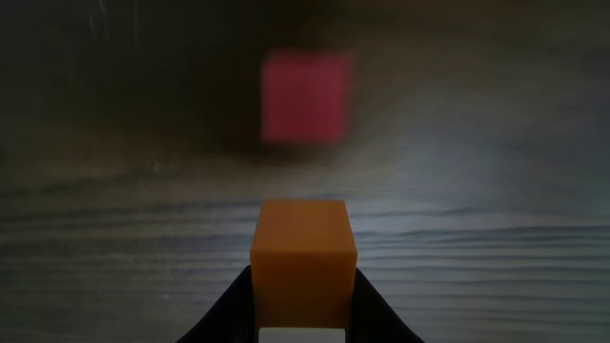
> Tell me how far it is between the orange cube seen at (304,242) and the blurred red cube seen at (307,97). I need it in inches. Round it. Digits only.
3
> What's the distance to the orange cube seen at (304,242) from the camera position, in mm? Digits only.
83
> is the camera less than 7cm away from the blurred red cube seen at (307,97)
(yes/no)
no
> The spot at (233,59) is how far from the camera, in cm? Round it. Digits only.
15
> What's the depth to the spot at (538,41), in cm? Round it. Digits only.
14
